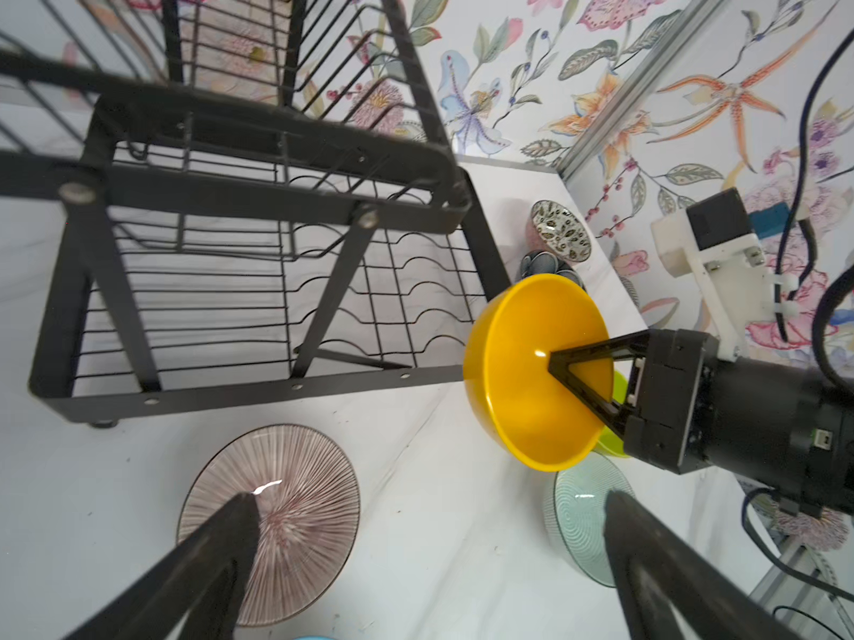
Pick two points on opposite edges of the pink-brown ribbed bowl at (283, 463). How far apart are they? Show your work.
Physical size ≈ 11.4 cm
Edges: (224, 447), (326, 587)
Size in the image = sqrt((326 - 224)^2 + (587 - 447)^2) = 173 px
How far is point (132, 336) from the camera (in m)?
0.19
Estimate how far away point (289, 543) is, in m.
0.28
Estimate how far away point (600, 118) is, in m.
0.74
